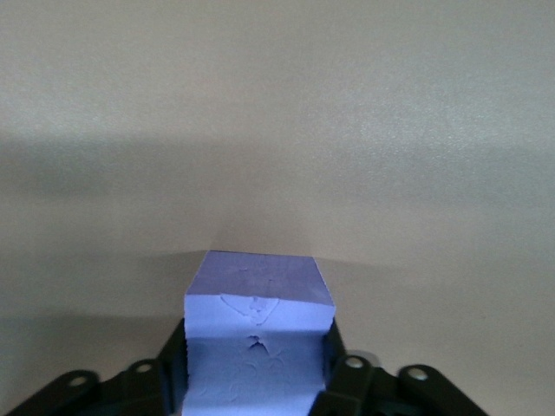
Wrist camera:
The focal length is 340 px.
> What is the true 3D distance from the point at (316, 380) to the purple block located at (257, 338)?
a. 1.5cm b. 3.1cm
b
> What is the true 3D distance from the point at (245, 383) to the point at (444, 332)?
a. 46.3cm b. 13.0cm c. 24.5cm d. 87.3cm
b
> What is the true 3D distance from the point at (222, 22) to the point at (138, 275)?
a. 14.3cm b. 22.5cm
a
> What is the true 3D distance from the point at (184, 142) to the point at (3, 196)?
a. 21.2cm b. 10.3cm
b
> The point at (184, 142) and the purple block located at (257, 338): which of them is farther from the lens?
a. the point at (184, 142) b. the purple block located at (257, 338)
a
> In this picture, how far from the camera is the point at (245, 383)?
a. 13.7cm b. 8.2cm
a
